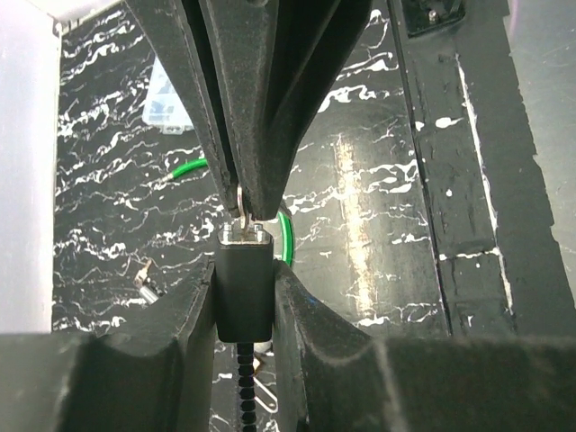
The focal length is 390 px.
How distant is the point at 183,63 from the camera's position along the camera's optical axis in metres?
0.099

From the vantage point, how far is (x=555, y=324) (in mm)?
428

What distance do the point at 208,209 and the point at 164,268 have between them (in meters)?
0.127

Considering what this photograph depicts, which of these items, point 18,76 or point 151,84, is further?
point 18,76

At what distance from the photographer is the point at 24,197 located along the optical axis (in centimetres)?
73.9

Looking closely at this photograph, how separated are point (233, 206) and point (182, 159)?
0.560 m

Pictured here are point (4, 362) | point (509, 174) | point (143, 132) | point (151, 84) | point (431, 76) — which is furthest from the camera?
point (143, 132)

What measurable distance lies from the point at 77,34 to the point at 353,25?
0.940m

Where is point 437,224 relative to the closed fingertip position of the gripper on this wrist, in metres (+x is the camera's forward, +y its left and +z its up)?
(0.341, -0.197, 0.009)

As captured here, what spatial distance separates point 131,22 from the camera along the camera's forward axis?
0.771m

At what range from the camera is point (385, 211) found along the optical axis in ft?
1.686

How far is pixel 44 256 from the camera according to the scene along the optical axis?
749mm

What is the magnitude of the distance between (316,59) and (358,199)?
415 millimetres

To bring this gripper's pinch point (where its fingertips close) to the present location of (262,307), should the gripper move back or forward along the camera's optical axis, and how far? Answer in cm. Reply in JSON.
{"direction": "back", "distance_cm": 3.1}

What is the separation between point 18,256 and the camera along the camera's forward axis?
2.322 feet

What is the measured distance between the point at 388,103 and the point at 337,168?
4.28 inches

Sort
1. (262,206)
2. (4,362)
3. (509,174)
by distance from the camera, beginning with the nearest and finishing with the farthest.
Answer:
(4,362)
(262,206)
(509,174)

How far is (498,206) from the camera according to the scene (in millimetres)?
467

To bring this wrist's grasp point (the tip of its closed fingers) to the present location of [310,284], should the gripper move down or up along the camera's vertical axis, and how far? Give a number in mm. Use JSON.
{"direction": "down", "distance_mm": 74}

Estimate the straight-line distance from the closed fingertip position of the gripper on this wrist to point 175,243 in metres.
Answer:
0.515

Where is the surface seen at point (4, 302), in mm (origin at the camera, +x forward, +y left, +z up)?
(666, 526, -161)

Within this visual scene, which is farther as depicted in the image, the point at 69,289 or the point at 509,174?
the point at 69,289

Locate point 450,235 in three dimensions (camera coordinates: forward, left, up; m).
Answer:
(0.482, -0.192, -0.023)

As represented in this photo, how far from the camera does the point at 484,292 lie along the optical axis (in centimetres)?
45.8

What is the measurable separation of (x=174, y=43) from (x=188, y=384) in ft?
0.262

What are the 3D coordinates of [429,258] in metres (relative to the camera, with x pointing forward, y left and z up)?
(0.485, -0.169, -0.051)

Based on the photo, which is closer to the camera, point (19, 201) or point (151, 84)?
point (151, 84)
